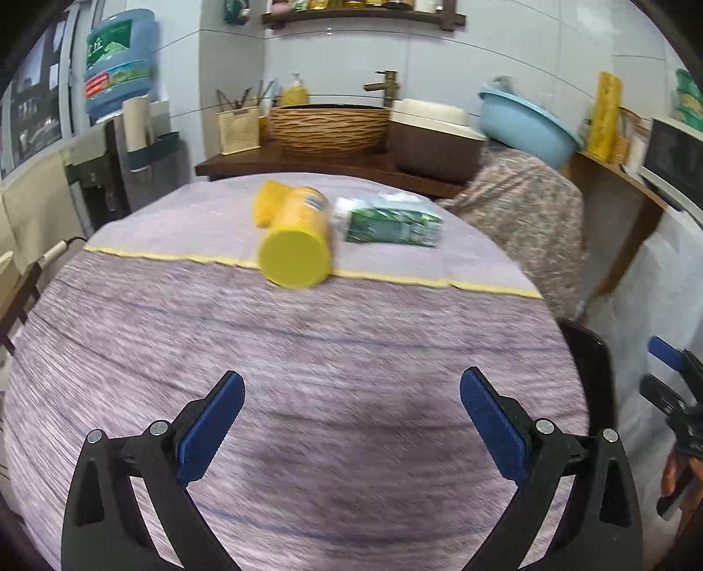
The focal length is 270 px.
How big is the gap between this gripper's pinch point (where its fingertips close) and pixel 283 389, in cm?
9.0

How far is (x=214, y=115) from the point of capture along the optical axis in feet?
2.212

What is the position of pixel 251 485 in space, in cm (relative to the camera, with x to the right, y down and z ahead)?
(-6.6, 12.6, 13.5)

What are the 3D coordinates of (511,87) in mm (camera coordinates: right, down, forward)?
(447, -581, 487)

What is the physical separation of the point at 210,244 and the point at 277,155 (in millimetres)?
513

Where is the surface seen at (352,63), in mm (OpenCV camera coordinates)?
(0, -885, 756)

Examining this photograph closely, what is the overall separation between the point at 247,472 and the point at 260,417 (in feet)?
0.143

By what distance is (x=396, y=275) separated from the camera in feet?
0.985

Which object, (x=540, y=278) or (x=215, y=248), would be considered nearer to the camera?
(x=215, y=248)

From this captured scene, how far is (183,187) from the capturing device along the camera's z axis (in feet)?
1.518

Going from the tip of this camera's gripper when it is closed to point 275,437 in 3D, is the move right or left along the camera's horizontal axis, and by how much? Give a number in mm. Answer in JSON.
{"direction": "left", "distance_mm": 54}

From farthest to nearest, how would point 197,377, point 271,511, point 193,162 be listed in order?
point 193,162, point 197,377, point 271,511

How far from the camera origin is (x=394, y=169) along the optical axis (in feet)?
2.010

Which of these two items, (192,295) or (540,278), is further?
(540,278)

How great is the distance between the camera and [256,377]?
197mm

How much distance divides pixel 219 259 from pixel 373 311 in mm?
198

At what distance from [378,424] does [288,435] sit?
0.064m

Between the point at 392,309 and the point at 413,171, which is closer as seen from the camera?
the point at 392,309

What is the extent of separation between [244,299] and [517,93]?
33.11 inches

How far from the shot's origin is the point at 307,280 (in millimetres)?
270

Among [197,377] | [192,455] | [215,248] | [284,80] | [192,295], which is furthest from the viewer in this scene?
[284,80]

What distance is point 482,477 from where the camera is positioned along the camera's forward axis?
0.470 feet

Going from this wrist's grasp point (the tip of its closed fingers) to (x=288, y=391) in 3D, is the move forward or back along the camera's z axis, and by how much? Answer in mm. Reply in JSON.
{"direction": "forward", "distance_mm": 61}

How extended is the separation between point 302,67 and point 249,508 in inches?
49.47

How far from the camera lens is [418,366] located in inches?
8.45

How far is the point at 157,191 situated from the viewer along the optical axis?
2.241 ft

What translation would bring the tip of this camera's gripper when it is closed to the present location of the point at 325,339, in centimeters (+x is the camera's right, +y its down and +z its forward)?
(-2.3, 0.5, 10.0)
